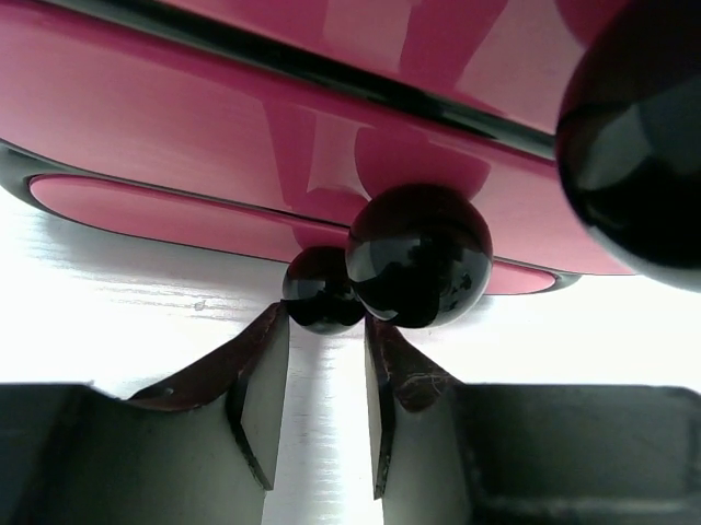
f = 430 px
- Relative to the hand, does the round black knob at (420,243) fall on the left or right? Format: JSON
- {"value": "right"}
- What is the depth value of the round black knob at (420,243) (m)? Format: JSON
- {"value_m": 0.078}
